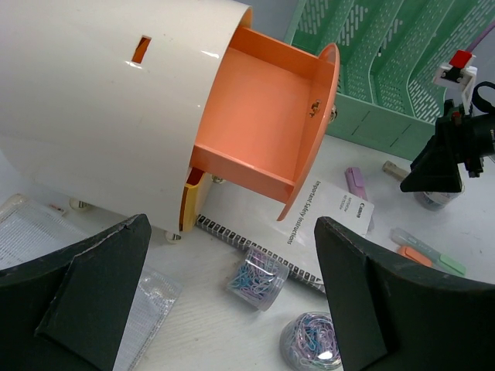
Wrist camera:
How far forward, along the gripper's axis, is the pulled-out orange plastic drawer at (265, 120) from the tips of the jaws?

About 14.9 centimeters.

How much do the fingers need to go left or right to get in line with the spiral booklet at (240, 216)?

I'd say 0.2 centimeters right.

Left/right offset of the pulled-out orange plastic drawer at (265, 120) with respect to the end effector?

2.7 centimeters right.

